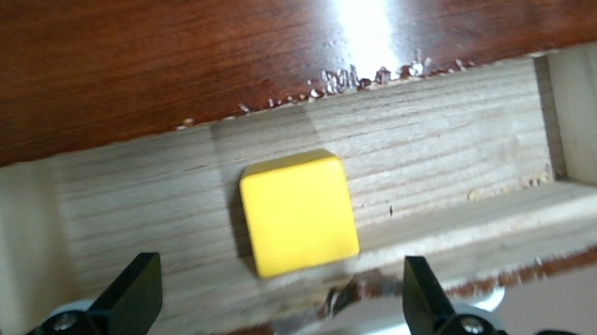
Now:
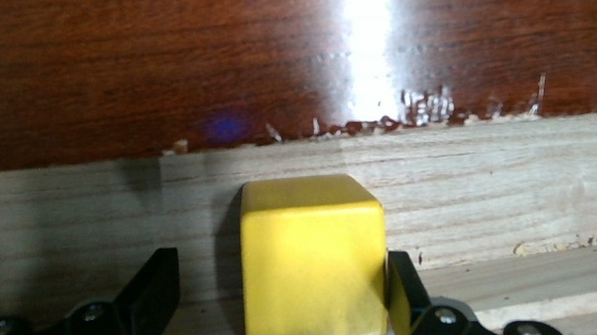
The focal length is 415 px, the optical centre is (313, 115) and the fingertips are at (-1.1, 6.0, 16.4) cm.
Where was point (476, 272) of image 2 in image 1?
[436, 215]
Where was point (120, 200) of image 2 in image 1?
[154, 188]
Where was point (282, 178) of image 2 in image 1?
[273, 158]
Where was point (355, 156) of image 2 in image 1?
[327, 135]
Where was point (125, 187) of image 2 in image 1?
[157, 177]
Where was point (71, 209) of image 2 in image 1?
[118, 199]
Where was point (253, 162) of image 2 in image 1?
[249, 148]
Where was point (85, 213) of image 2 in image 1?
[129, 201]
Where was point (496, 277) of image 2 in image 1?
[450, 216]
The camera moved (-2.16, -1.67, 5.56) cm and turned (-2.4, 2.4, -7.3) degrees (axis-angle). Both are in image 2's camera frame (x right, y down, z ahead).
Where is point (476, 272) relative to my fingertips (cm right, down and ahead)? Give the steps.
Same point in image 1: (436, 215)
Lens distortion: small
Corrected for the turn = (436, 215) rotated by (2.4, -2.4, 7.3) degrees = (404, 209)
Parallax in x = 404 - 476 = -72 px
Pixels from centre = 404 - 313 = 91 px
Depth = (focal length · move right - pixels from centre · move ahead) / parallax = (415 · (-2.16) - 91 · 5.56) / (-72) = (-896.4 - 505.96) / (-72) = -1402.36 / (-72) = 19.5 cm
Right of the camera = (x - centre x) · depth / focal length = (476 - 313) · 19.5 / 415 = 7.7 cm
Down from the camera = (y - centre y) · depth / focal length = (272 - 115) · 19.5 / 415 = 7.4 cm
From the fingertips = (right, down, depth) - fingertips = (7.7, 7.4, 19.5) - (-1.1, 6.0, 16.4) = (8.8, 1.4, 3.1) cm
Would the fingertips close on that exact spot? no
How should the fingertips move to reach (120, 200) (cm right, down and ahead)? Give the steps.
Same point in image 1: (154, 188)
Lens distortion: small
Corrected for the turn = (154, 188) rotated by (2.4, -2.4, 7.3) degrees = (128, 149)
Parallax in y = 149 - 200 = -51 px
Pixels from centre = 149 - 115 = 34 px
Depth = (focal length · move down - pixels from centre · move ahead) / parallax = (415 · (-1.67) - 34 · 5.56) / (-51) = (-693.05 - 189.04) / (-51) = -882.09 / (-51) = 17.3 cm
Right of the camera = (x - centre x) · depth / focal length = (120 - 313) · 17.3 / 415 = -8.0 cm
Down from the camera = (y - centre y) · depth / focal length = (200 - 115) · 17.3 / 415 = 3.5 cm
From the fingertips = (right, down, depth) - fingertips = (-8.0, 3.5, 17.3) - (-1.1, 6.0, 16.4) = (-6.9, -2.5, 0.9) cm
Would the fingertips close on that exact spot? no
